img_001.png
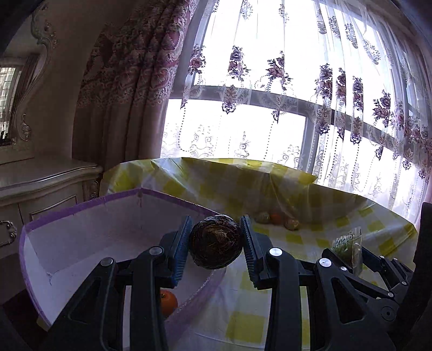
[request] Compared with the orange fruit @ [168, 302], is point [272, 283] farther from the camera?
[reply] No.
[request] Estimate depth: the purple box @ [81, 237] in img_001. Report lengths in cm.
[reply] 23.1 cm.
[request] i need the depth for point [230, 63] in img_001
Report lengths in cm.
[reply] 60.9 cm.
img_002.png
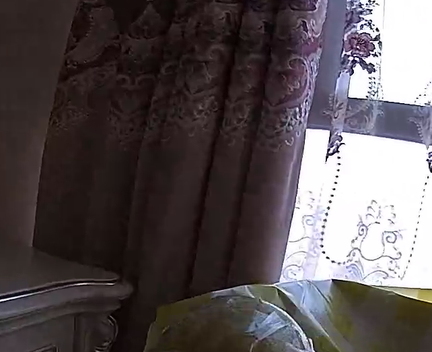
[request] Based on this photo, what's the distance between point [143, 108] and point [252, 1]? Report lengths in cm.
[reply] 27.5 cm.
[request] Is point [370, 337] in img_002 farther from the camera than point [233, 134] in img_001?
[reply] No.
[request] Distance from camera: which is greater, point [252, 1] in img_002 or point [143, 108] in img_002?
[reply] Point [143, 108] in img_002.
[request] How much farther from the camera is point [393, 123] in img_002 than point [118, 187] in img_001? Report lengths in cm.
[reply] 39.5 cm.
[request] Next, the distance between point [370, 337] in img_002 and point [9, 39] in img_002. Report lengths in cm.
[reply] 94.0 cm.
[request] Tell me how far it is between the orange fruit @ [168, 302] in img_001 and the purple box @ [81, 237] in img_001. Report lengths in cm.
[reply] 21.2 cm.
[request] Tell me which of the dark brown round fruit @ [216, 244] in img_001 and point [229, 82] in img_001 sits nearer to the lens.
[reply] The dark brown round fruit @ [216, 244] in img_001.
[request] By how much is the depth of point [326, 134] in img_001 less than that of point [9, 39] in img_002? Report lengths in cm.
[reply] 26.3 cm.
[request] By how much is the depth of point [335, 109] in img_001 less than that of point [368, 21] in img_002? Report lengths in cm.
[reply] 20.2 cm.
